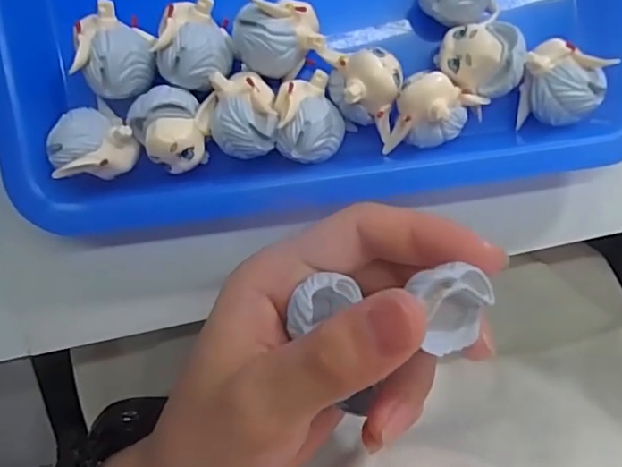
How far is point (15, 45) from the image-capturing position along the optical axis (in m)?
0.19

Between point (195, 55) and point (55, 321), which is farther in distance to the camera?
point (55, 321)

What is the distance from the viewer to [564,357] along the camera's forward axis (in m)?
0.27

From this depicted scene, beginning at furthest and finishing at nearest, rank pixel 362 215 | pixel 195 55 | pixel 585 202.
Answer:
pixel 585 202, pixel 195 55, pixel 362 215

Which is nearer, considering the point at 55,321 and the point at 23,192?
the point at 23,192

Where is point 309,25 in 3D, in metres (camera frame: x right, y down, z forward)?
(0.000, -0.069, 0.185)

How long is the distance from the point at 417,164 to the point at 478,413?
110 millimetres

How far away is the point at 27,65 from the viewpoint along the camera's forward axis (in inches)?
7.44

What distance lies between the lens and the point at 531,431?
0.690 ft

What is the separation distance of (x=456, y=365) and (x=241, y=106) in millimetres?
165

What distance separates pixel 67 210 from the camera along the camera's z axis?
192 mm

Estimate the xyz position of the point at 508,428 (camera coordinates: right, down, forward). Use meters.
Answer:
(0.078, 0.077, 0.215)

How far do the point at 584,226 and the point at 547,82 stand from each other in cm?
6.2

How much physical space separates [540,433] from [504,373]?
0.05 m

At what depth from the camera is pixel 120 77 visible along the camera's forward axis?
0.18 m

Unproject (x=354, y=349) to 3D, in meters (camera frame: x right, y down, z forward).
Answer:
(0.010, 0.027, 0.131)

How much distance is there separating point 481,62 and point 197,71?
92 mm

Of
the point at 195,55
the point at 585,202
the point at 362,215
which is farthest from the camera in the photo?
the point at 585,202

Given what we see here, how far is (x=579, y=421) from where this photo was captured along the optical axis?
0.21 m

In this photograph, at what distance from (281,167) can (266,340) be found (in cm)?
7.3

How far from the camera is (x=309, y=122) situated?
7.07 inches

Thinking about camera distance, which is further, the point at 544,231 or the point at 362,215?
the point at 544,231

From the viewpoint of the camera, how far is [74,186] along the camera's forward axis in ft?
0.62
